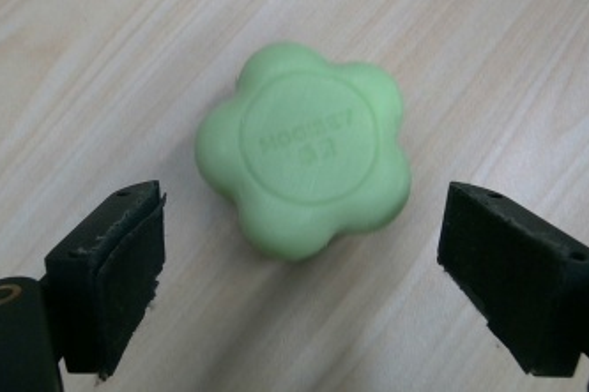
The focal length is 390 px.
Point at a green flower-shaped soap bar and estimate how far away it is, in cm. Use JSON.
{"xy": [301, 158], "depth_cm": 10.5}
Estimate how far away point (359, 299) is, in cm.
13.3
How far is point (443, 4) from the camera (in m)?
0.152
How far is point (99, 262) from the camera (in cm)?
6.6
